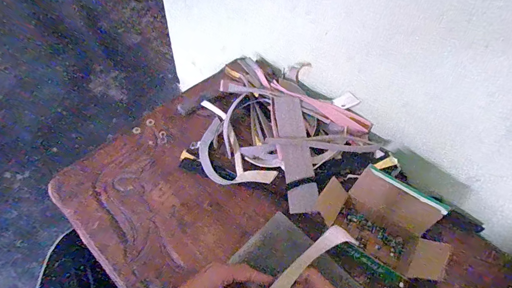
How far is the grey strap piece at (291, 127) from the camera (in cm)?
51.3
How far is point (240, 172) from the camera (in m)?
0.50
